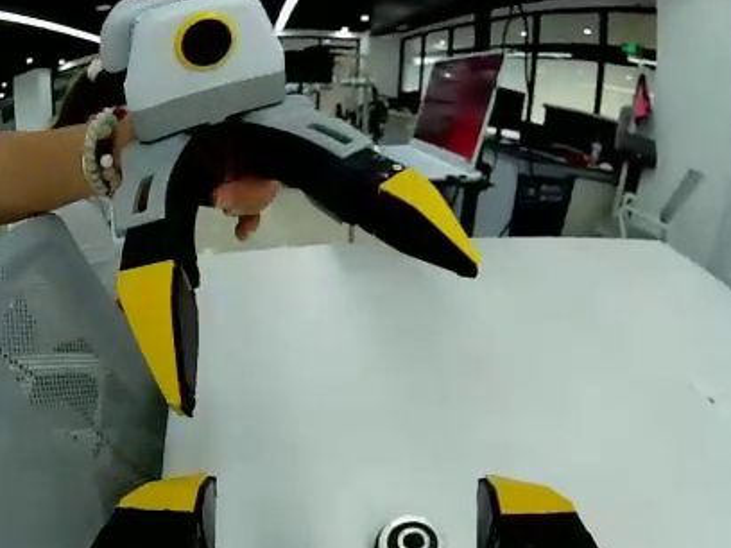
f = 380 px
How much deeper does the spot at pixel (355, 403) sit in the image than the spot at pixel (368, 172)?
0.172 meters.

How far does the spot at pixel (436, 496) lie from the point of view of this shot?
0.225 meters.

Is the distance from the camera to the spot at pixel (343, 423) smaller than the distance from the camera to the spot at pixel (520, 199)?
Yes.

